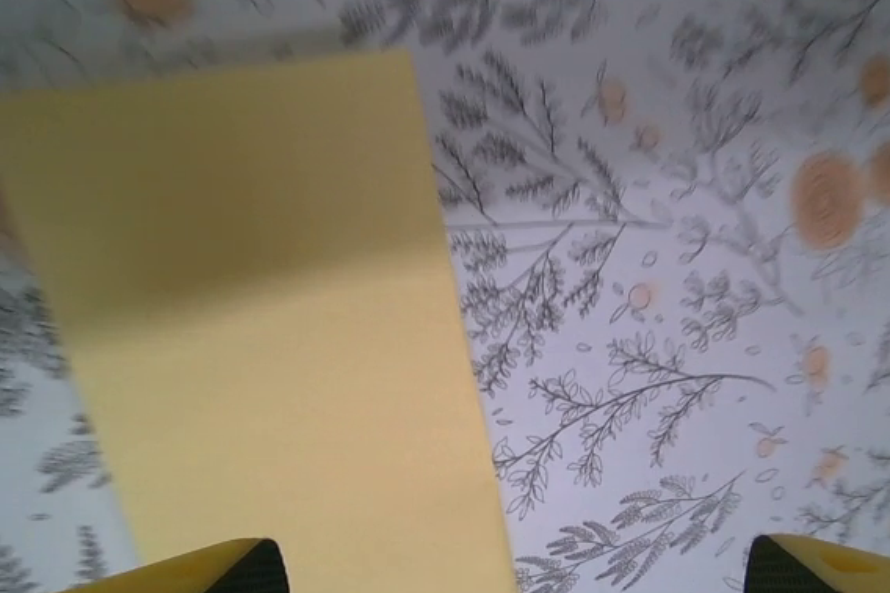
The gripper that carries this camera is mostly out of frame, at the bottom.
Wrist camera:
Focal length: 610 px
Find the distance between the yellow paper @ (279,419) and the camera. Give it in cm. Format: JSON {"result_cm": 17.6}
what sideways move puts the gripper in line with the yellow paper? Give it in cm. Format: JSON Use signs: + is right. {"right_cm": -6.7}
